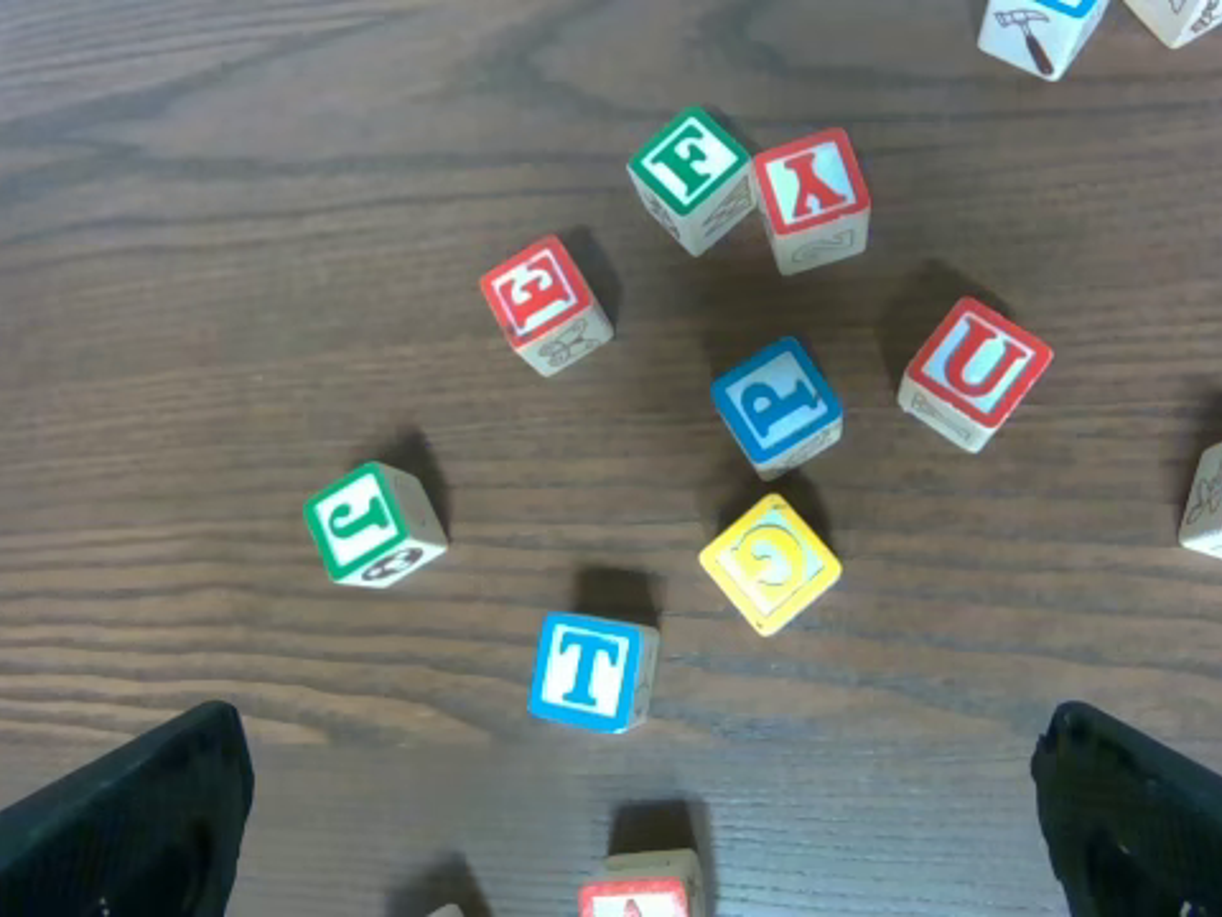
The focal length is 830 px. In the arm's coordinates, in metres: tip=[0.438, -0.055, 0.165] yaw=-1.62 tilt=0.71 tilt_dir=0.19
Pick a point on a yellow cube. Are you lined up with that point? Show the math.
Yellow cube: pixel (772, 564)
Spot straight below the gripper: (738, 692)
Error right in the picture ≈ 0.013 m
Error up in the picture ≈ 0.037 m
Picture right, in the arm's axes = (cos(yaw), sin(yaw)) = (cos(-1.62), sin(-1.62)) = (-0.049, -0.999)
Picture up, in the arm's axes = (-sin(yaw), cos(yaw)) = (0.999, -0.049)
Move = error right × picture right + error up × picture up = 0.013 × (-0.049, -0.999) + 0.037 × (0.999, -0.049) = (0.036, -0.015) m
Target = tip + move = (0.438, -0.055) + (0.036, -0.015) = (0.474, -0.070) m
Length of the move = √(0.036² + (-0.015)²) = 0.039 m
Lined up (within 0.02 m)? 0.039 ≥ 0.02, so no
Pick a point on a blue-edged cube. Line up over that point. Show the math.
Blue-edged cube: pixel (777, 406)
Spot straight below the gripper: (738, 692)
Error right in the picture ≈ 0.016 m
Error up in the picture ≈ 0.083 m
Picture right, in the arm's axes = (cos(yaw), sin(yaw)) = (cos(-1.62), sin(-1.62)) = (-0.049, -0.999)
Picture up, in the arm's axes = (-sin(yaw), cos(yaw)) = (0.999, -0.049)
Move = error right × picture right + error up × picture up = 0.016 × (-0.049, -0.999) + 0.083 × (0.999, -0.049) = (0.082, -0.020) m
Target = tip + move = (0.438, -0.055) + (0.082, -0.020) = (0.520, -0.075) m
Length of the move = √(0.082² + (-0.020)²) = 0.084 m
Lined up already (within 0.02 m)? 0.084 ≥ 0.02, so no
